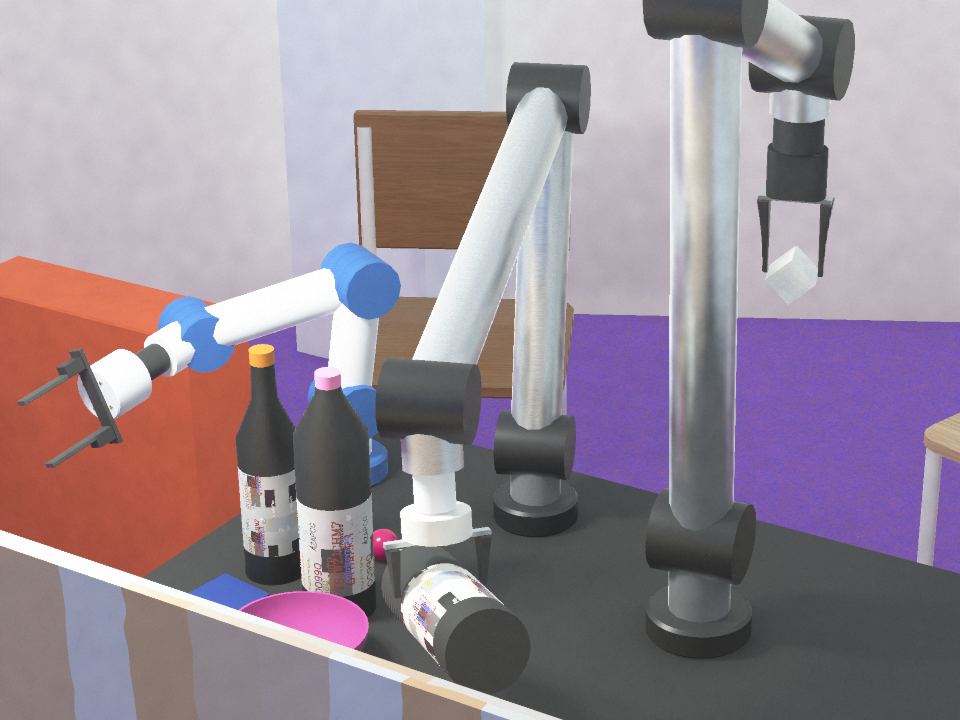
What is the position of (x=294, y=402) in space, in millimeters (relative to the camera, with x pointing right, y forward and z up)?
(-434, 4643, -99)

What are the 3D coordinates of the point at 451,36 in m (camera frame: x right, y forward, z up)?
(-0.064, 4.487, 0.732)

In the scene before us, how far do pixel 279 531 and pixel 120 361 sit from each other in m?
0.32

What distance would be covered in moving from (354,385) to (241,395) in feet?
3.07

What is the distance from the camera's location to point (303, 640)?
1582 mm

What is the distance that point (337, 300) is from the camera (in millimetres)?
2595

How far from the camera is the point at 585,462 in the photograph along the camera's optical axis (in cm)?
433.5

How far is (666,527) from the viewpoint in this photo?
2.25m

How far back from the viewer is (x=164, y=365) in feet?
8.52

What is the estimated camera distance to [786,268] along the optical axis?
2450 millimetres

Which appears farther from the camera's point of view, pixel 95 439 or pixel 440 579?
pixel 95 439

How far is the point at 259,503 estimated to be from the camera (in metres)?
2.40

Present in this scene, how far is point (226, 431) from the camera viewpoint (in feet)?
11.53

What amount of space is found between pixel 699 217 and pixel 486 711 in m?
0.74

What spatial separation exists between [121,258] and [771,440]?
180.6cm

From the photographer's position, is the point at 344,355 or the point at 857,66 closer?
the point at 344,355

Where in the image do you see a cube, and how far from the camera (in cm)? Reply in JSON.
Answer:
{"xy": [792, 275], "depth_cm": 245.2}

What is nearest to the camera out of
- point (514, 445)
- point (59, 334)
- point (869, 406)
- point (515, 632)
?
point (515, 632)
